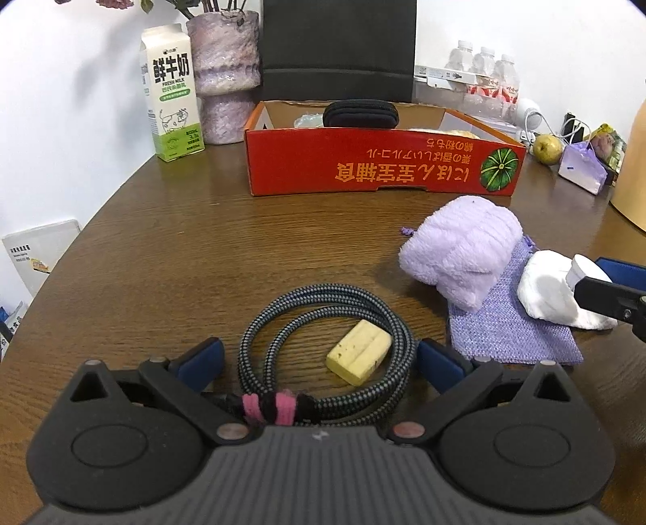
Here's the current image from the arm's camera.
Find a wooden table. Give the pixel, then the depth in mm.

(202, 250), 231 millimeters

Point to a yellow eraser-like block, then give the depth in mm.

(359, 356), 141 millimeters

Is the red cardboard box at (379, 165) more distant from the camera than 150 millimeters? Write 1 for yes and 0 for no.

1

Which object, pixel (396, 154) or pixel (336, 97), has more distance to the camera?

Pixel (336, 97)

I want to know how far pixel (113, 345) is from the camera. In mm, please. No need to be exact.

About 154 millimeters

Can you see the black case? Write 1 for yes and 0 for no.

1

